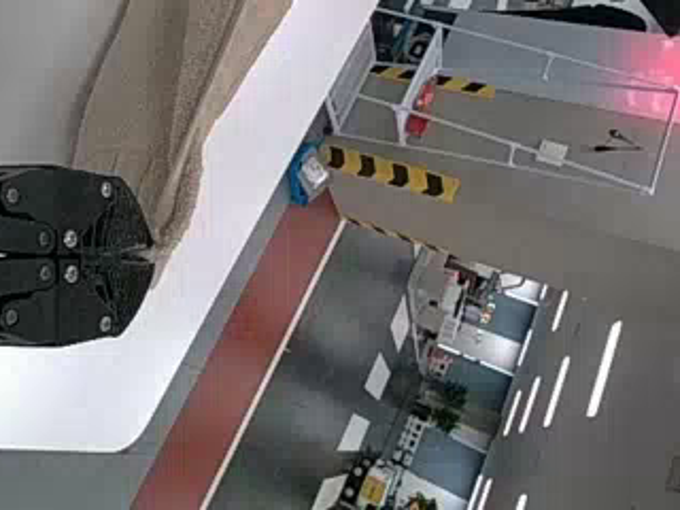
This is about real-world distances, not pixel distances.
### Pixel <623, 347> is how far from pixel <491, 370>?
Somewhere around 32.9 ft.

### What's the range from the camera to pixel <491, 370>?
Somewhere near 49.8 ft.

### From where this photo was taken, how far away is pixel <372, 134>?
About 8.4 ft.

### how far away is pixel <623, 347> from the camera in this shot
Looks like 18.5 ft.

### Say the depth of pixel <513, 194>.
About 7.5 ft.

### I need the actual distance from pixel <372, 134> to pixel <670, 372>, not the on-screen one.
It's about 11.6 ft.

